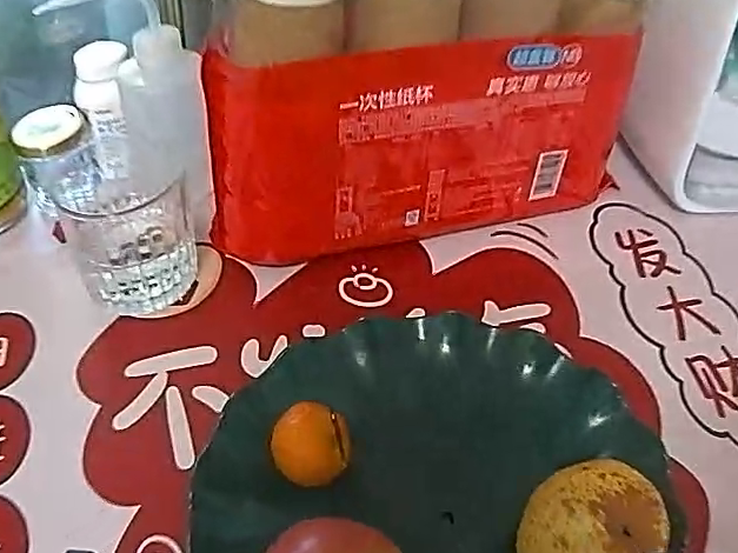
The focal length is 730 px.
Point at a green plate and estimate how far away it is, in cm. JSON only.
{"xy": [438, 385], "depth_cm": 39.2}
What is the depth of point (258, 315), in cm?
44.0
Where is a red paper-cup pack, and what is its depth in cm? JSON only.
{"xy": [426, 150], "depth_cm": 41.6}
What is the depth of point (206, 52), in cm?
34.9
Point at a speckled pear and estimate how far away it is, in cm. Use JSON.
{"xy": [591, 538], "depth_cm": 28.7}
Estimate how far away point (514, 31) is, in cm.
37.8
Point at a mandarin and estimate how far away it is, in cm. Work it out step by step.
Location: (311, 444)
Endpoints: (280, 415), (340, 474)
Apparent size = √((340 - 280)² + (474 - 415)²) = 84 px
Actual size ≈ 4.0 cm
Depth = focal length · actual size / apparent size = 730 · 4.0 / 84 = 34.8 cm
